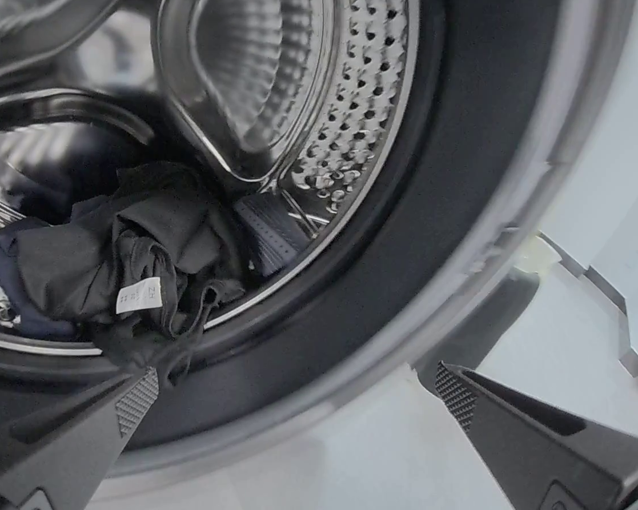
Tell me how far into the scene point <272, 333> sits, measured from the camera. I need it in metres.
0.193

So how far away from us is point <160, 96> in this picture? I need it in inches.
9.7

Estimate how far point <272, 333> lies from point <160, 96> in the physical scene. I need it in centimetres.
25.0

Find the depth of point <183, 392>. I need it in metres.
0.166

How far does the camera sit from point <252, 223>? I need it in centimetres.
31.6

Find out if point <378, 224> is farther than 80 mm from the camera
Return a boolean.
true

